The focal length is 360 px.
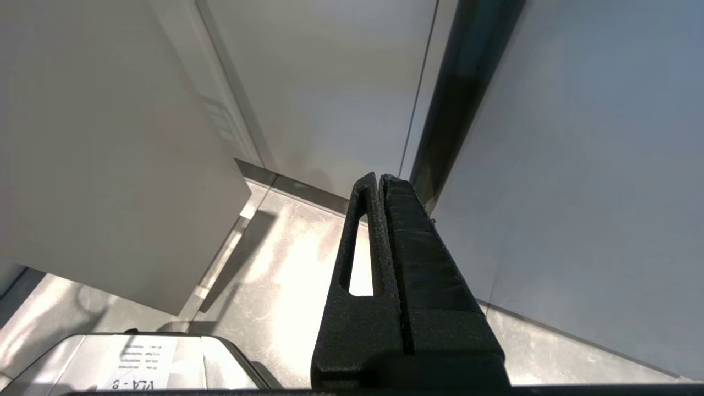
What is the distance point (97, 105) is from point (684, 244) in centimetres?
64.4

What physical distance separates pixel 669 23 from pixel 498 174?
194mm

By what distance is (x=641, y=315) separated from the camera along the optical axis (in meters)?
0.53

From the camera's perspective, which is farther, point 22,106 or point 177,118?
point 177,118

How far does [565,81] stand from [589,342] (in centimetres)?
65.9

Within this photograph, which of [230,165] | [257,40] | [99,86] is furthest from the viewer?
[230,165]

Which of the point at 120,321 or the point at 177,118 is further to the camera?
the point at 120,321

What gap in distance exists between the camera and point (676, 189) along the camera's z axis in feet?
1.02

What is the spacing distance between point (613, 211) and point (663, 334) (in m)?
0.35

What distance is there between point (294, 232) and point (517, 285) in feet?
1.63

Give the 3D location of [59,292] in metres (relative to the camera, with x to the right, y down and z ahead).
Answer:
(-0.665, 0.213, 0.804)

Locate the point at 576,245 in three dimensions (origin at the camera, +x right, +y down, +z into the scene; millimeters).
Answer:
(286, 58, 444)

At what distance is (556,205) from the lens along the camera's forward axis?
0.40 meters

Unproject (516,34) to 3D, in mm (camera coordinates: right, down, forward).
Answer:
(123, -122, 260)

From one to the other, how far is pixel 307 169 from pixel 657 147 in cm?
56.7

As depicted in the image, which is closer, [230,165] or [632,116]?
[632,116]

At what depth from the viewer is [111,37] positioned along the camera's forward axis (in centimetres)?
36.9

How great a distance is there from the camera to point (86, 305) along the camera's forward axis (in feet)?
2.61

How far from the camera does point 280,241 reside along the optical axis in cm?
85.2

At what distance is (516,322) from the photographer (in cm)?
75.7

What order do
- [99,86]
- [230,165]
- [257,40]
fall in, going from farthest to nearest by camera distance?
[230,165]
[257,40]
[99,86]

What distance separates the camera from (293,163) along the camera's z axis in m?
0.74

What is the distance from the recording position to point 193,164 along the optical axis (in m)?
0.58
